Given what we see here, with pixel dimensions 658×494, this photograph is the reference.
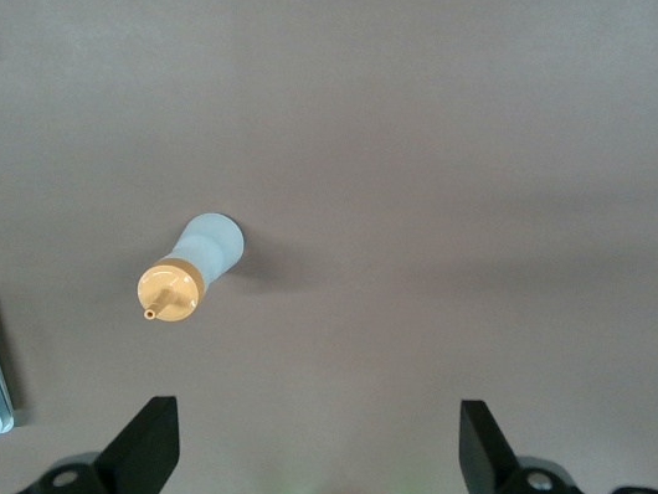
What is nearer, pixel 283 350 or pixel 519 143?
pixel 519 143

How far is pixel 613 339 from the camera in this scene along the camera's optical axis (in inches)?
23.52

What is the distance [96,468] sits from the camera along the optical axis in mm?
117

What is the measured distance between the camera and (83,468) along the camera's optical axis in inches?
4.43

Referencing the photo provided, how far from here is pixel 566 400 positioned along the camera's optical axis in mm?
626

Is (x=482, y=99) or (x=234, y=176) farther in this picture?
(x=234, y=176)

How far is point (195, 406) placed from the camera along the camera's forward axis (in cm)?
64.5

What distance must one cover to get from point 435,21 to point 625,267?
371mm

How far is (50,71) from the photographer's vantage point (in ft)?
1.719

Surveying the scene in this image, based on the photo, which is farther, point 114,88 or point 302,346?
point 302,346

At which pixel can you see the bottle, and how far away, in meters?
[206, 251], 0.476 meters

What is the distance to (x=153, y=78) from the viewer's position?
1.712 feet

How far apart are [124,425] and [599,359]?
2.069ft

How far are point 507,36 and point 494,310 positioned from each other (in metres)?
0.319

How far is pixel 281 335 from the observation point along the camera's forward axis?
0.610 metres

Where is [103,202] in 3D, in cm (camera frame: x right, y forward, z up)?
(-26.0, 56.6, 5.1)

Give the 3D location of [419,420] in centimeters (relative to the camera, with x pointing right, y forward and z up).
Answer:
(12.1, 64.2, -23.2)

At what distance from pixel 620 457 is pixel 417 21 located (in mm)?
637
